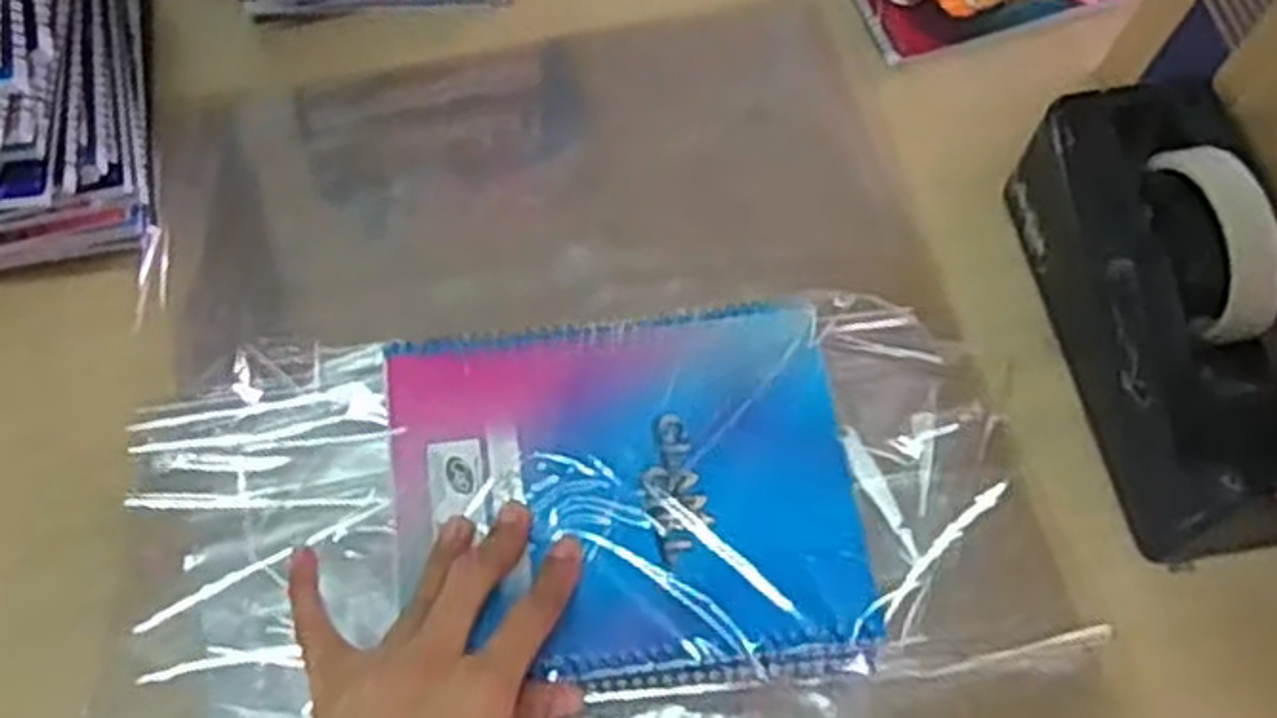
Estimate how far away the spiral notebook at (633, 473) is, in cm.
52.5
